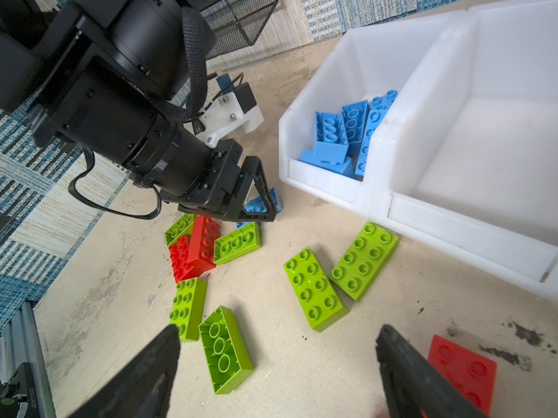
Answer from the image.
- When you look at this photo, can you tell me which of the two, the point at column 125, row 235 or the point at column 284, row 327, is positioned farther away from the camera that took it?
- the point at column 125, row 235
- When you look at this photo, can you tell me which of the two, the point at column 257, row 45 or the point at column 388, row 36, is positioned farther away from the camera that took it?
- the point at column 257, row 45
- When you look at this photo, can you tell me which of the two, the point at column 376, row 293 or the point at column 152, row 75, is positioned farther away from the camera that took it?
- the point at column 376, row 293
